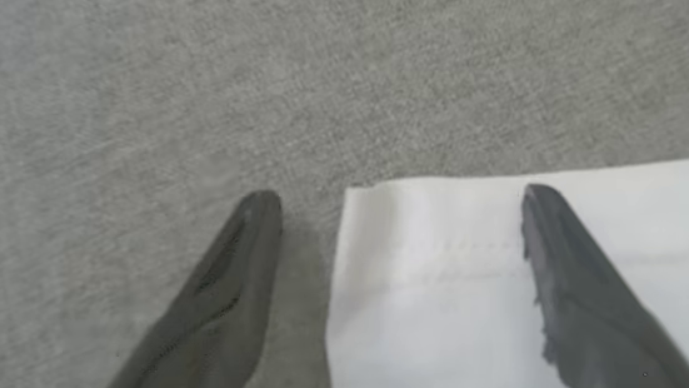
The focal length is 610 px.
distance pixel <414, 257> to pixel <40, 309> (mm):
65
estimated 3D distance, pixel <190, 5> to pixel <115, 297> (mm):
58
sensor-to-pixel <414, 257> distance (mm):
104
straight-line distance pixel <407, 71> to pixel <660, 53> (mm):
48
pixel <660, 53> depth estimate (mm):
109
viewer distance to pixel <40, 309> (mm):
110
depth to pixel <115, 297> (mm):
109
